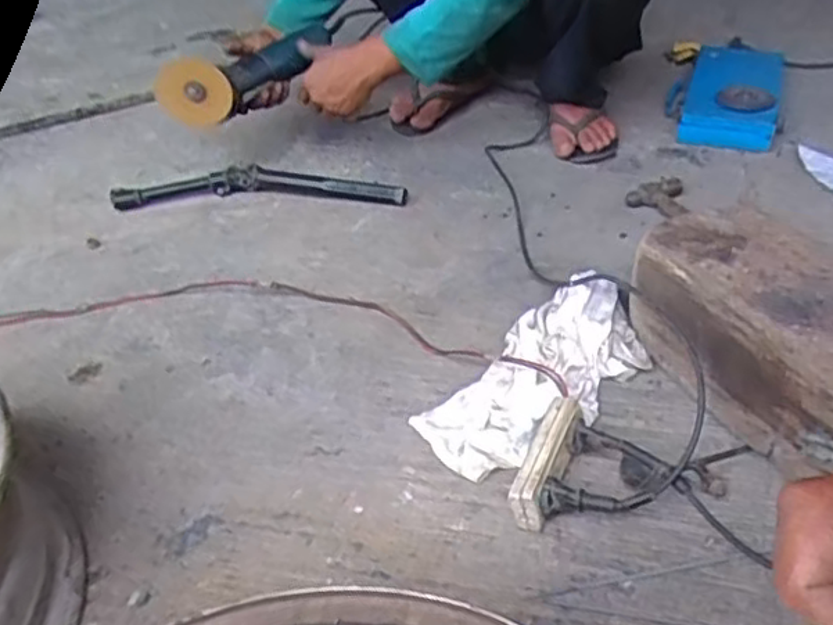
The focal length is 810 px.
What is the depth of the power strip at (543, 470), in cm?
76.0
